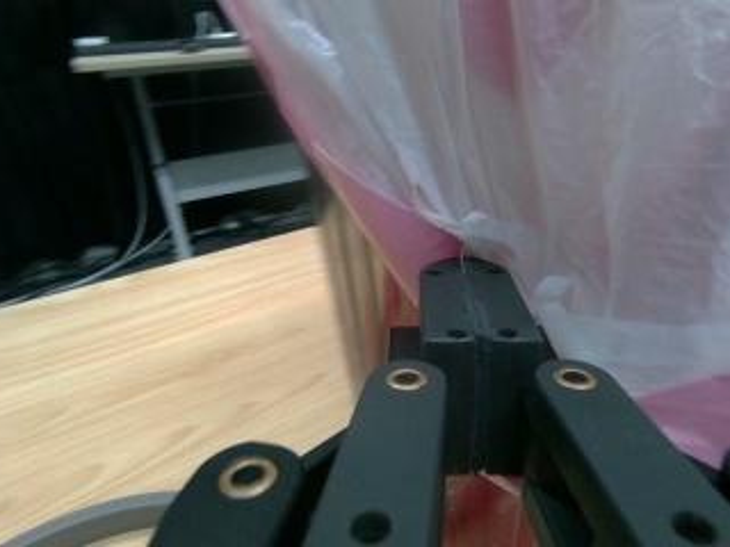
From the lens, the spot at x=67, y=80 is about 1.69 metres away.
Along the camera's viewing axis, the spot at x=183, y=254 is 1.78 metres out.
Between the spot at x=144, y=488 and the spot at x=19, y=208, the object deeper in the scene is the spot at x=19, y=208.
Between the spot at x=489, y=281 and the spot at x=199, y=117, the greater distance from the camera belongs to the spot at x=199, y=117.
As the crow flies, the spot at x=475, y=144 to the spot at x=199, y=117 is 1.85 metres.
